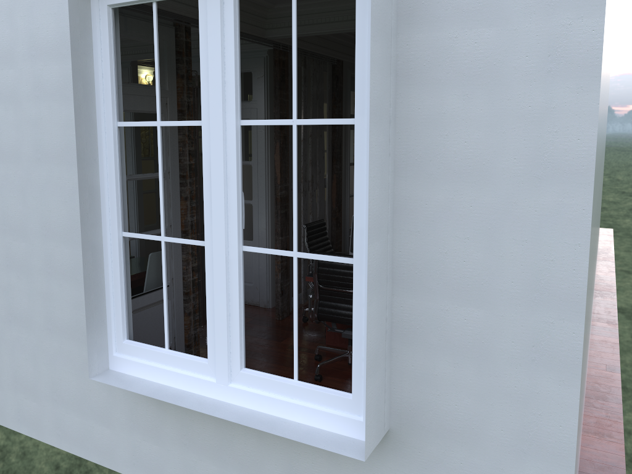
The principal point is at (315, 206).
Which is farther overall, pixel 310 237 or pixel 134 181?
pixel 310 237

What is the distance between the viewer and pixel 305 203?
6.03 m

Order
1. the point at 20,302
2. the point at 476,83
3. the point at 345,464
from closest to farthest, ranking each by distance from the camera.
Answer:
the point at 476,83, the point at 345,464, the point at 20,302

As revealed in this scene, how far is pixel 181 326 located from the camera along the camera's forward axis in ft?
14.6

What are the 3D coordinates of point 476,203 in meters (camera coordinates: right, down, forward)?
(0.59, -0.01, 2.01)

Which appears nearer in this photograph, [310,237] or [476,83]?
[476,83]

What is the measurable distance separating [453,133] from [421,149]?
14 centimetres

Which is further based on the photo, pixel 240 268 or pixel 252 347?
pixel 252 347

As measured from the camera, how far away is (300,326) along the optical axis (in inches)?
216

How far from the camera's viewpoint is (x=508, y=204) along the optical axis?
6.42 ft

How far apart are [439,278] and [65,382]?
241cm

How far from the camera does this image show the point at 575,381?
192 centimetres

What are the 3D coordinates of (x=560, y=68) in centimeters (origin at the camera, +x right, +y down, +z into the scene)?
(82, -46, 183)

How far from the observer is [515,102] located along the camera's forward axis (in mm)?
1906

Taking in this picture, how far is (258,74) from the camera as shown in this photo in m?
5.74

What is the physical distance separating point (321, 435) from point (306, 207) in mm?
3942

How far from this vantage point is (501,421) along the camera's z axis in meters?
2.06

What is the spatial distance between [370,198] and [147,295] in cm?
270

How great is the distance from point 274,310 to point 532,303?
4.26 metres

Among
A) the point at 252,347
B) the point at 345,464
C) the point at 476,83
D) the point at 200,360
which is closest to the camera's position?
the point at 476,83

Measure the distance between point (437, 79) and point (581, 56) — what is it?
1.58ft

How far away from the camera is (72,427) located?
3.28m

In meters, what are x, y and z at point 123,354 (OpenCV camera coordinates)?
(-0.99, 0.76, 2.81)
